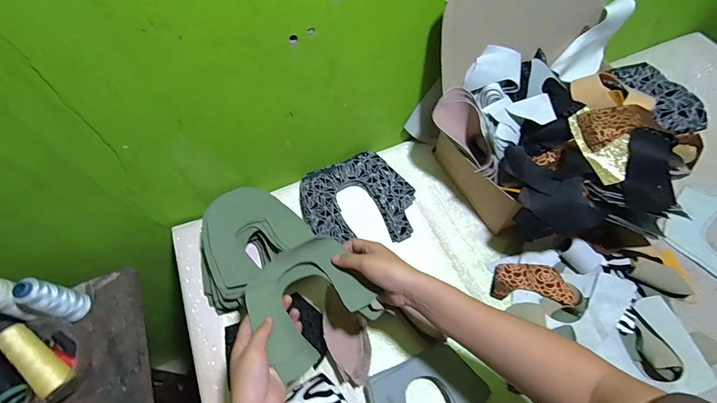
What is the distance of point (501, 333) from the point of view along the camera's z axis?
374 mm

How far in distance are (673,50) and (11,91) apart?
1116 mm

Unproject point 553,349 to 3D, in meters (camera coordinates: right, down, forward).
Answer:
(0.189, 0.144, 0.353)

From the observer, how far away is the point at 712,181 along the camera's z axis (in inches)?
24.93

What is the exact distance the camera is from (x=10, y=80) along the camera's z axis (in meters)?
0.369

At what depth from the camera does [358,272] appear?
455mm

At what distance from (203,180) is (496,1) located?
20.73 inches

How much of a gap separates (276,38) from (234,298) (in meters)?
0.361

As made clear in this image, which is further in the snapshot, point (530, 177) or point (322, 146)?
point (322, 146)

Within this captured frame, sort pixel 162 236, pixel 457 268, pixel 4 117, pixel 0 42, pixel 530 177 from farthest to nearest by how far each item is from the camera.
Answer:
pixel 162 236, pixel 457 268, pixel 530 177, pixel 4 117, pixel 0 42

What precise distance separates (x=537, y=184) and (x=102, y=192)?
634 millimetres

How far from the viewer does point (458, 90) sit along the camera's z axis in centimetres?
57.1

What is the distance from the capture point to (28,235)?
1.822 ft

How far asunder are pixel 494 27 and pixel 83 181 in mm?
636

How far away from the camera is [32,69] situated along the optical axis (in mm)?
368

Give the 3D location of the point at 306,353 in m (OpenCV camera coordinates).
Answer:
(-0.063, 0.182, 0.435)

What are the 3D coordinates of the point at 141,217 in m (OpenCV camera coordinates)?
(-0.365, 0.026, 0.608)

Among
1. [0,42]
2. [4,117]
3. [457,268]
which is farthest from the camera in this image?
[457,268]

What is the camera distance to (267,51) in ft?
1.475

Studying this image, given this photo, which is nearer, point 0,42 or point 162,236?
point 0,42

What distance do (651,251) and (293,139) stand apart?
58.6cm

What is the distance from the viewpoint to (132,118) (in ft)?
1.504

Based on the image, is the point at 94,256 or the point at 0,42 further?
the point at 94,256
